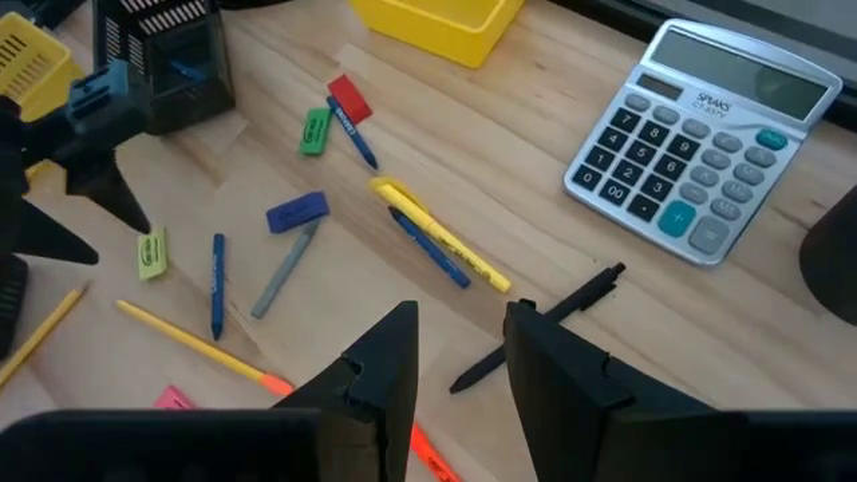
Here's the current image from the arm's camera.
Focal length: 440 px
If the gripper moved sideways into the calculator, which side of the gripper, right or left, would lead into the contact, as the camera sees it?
Right.
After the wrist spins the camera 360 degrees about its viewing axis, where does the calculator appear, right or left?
Right.
